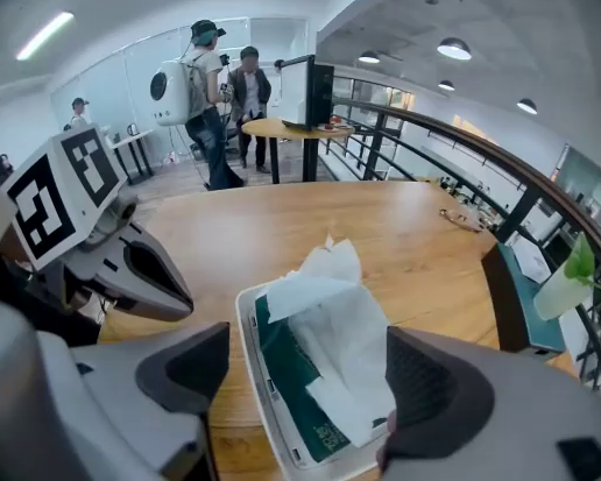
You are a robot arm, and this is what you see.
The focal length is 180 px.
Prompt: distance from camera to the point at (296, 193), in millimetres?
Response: 481 millimetres.

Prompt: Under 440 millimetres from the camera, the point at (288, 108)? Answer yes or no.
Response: No.

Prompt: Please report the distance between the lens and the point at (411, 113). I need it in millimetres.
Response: 928 millimetres.

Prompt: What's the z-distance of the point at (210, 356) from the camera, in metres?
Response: 0.065 metres.

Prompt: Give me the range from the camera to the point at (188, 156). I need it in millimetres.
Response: 2727 millimetres.

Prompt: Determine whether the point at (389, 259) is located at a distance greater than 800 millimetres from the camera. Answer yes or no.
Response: No.

